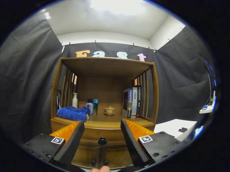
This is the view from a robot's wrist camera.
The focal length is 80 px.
depth of the folded blue towel near 73,112:
0.356 m
depth of the countertop near 105,120:
0.437 m
depth of the small white-and-blue bottle near 89,105:
0.596 m
depth of the wooden cabinet near 103,71:
0.599 m
depth of the lidded teacup near 109,110:
0.602 m
